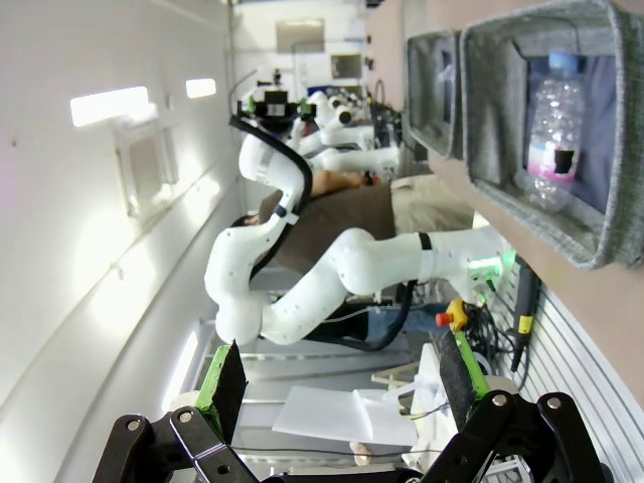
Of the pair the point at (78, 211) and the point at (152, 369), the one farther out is the point at (152, 369).
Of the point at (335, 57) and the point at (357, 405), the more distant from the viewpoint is the point at (335, 57).
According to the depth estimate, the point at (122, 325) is 2.27 m from the camera.
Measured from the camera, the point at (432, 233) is 0.85 m away.
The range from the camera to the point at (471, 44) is 0.40 m.
